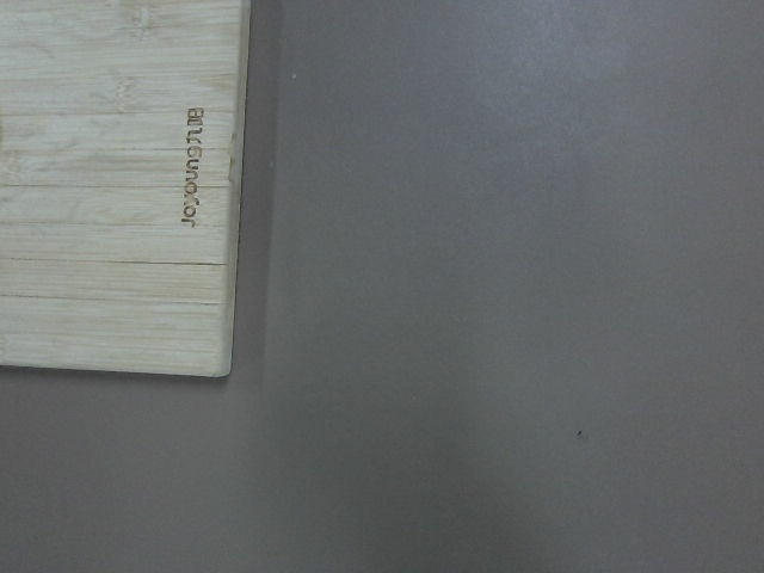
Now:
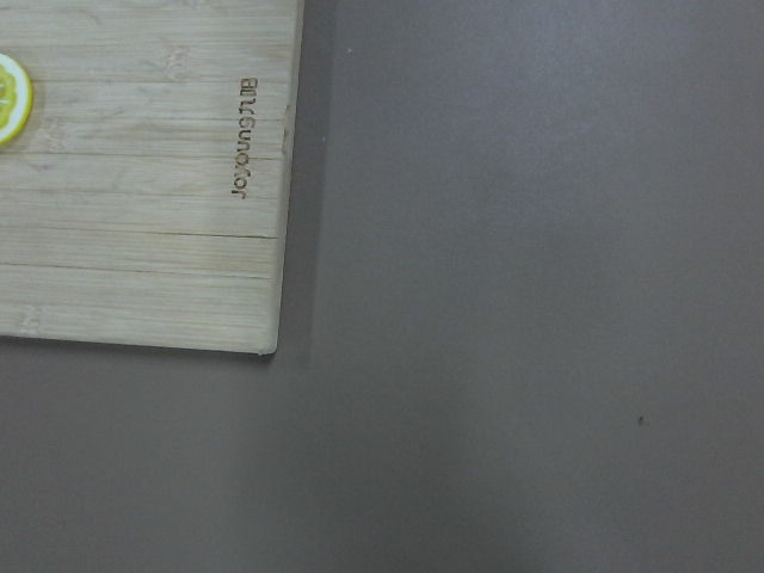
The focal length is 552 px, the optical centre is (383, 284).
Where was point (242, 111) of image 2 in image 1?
[190, 141]
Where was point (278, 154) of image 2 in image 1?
[225, 182]
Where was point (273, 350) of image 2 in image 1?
[227, 372]
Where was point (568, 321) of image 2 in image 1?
[509, 339]
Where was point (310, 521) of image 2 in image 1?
[267, 535]
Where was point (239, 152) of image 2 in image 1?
[187, 181]
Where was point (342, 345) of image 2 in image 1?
[293, 366]
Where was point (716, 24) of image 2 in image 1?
[652, 41]
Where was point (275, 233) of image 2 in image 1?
[223, 260]
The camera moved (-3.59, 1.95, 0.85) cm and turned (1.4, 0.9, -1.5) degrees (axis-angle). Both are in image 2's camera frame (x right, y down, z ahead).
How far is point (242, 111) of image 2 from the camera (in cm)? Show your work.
Match in image 1: (190, 141)
Lens distortion: small
Without the rotation = (190, 141) rotated by (-1.4, -0.9, 1.5) degrees = (185, 149)
Shift in x = 185 − 242 = -57 px
Pixels from centre = 185 − 383 = -198 px
Depth = (focal length × move right − pixels from centre × move ahead) / shift = (552 × (-3.59) − (-198) × 0.85) / (-57) = (-1981.68 − (-168.3)) / (-57) = -1813.38 / (-57) = 31.8 cm
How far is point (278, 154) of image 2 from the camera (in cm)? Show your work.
Match in image 1: (225, 182)
Lens distortion: small
Without the rotation = (225, 182) rotated by (-1.4, -0.9, 1.5) degrees = (219, 191)
Shift in x = 219 − 278 = -59 px
Pixels from centre = 219 − 383 = -164 px
Depth = (focal length × move right − pixels from centre × move ahead) / shift = (552 × (-3.59) − (-164) × 0.85) / (-59) = (-1981.68 − (-139.4)) / (-59) = -1842.28 / (-59) = 31.2 cm
